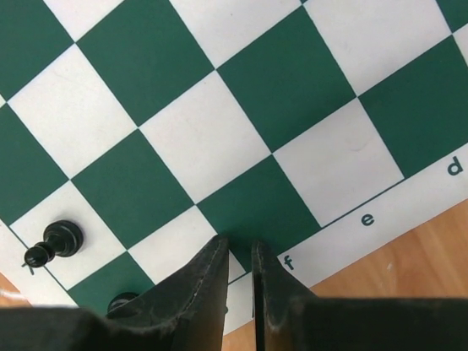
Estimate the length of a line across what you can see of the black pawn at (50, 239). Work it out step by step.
True span ≈ 1.3 cm
Endpoints: (46, 227), (57, 256)
Span in the image = sqrt((57 - 46)^2 + (256 - 227)^2) = 31 px
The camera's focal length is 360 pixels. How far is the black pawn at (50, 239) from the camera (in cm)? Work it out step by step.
Distance = focal length * true span / span in the image = 360 * 1.3 / 31 = 15.1 cm
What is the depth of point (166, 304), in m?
0.08
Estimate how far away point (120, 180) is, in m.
0.14
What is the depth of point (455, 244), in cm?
14.6
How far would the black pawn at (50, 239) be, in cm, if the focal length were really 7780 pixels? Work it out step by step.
Distance = focal length * true span / span in the image = 7780 * 1.3 / 31 = 326.3 cm
